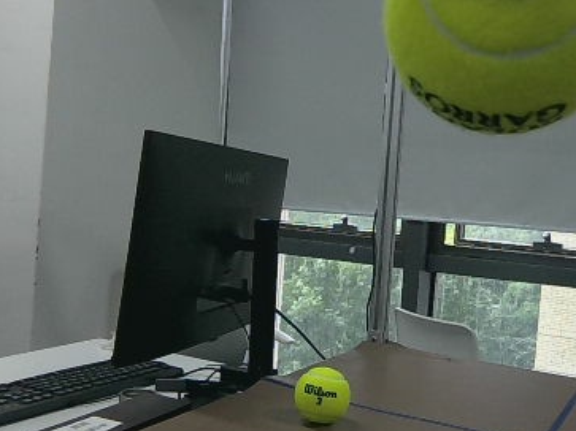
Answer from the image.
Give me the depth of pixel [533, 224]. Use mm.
2476
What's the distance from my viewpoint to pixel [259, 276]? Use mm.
1195
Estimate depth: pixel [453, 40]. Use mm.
193
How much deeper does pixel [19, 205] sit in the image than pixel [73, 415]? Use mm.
1133
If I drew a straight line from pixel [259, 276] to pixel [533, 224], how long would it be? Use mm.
1562
